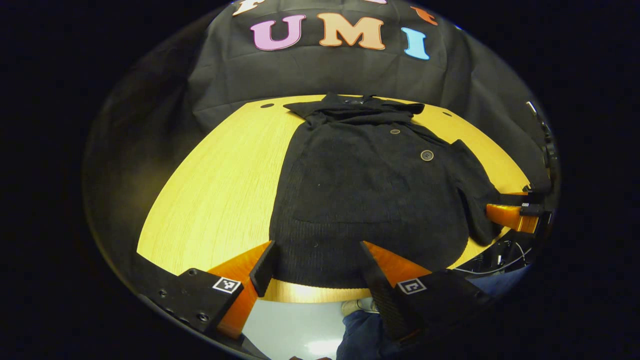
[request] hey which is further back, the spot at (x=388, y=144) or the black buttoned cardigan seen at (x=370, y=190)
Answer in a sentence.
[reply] Ranking the spot at (x=388, y=144) and the black buttoned cardigan seen at (x=370, y=190) by depth, the farther comes out as the spot at (x=388, y=144).
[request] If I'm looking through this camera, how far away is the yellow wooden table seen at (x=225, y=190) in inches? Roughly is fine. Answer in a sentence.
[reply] The camera depth at the yellow wooden table seen at (x=225, y=190) is 8 in.
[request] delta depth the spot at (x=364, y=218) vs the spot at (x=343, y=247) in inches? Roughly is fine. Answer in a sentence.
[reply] The spot at (x=364, y=218) is farther from the camera than the spot at (x=343, y=247) by 1 in.
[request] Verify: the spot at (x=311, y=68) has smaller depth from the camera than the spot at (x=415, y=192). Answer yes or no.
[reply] No
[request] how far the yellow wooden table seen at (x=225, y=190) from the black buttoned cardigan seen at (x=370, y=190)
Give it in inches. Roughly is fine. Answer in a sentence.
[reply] The yellow wooden table seen at (x=225, y=190) and the black buttoned cardigan seen at (x=370, y=190) sit about 8 in from each other.
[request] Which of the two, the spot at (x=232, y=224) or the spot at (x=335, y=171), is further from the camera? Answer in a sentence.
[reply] Depth comparison of the spot at (x=232, y=224) and the spot at (x=335, y=171): the farther is the spot at (x=335, y=171).
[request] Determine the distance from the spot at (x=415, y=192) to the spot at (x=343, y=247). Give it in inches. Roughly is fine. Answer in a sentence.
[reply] The distance separating the spot at (x=415, y=192) and the spot at (x=343, y=247) is roughly 5 in.
